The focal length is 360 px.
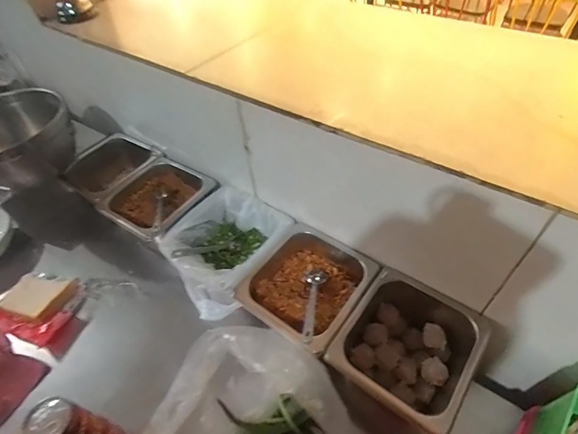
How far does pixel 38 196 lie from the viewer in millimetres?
712

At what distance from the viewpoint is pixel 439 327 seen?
51.7 centimetres

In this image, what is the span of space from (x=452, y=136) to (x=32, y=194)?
754 mm

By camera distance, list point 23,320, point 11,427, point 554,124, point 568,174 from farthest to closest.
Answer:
point 23,320 → point 11,427 → point 554,124 → point 568,174

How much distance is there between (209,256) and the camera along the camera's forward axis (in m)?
0.635

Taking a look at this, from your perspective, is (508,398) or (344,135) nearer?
(344,135)

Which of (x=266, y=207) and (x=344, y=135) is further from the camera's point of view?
(x=266, y=207)

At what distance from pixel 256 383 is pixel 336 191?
1.160 feet

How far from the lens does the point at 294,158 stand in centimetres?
62.3

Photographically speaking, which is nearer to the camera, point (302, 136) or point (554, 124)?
point (554, 124)

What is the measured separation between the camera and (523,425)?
1.546ft

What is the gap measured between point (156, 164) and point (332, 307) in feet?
1.500

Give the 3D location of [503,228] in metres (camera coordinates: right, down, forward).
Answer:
(0.230, 0.012, 0.383)

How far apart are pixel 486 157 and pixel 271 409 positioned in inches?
16.76

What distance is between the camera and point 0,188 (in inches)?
26.25

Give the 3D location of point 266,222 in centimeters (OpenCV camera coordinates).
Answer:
(-4.1, 1.0, 65.8)

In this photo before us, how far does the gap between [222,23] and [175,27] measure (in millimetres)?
226

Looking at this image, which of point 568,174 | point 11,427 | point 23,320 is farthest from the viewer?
point 23,320

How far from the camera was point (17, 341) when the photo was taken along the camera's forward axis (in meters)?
0.583

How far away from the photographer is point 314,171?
0.645 metres

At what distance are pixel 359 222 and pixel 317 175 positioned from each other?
126 millimetres

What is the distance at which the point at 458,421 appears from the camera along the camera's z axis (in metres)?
0.562

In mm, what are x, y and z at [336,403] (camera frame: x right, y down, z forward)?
(55, 217, 417)
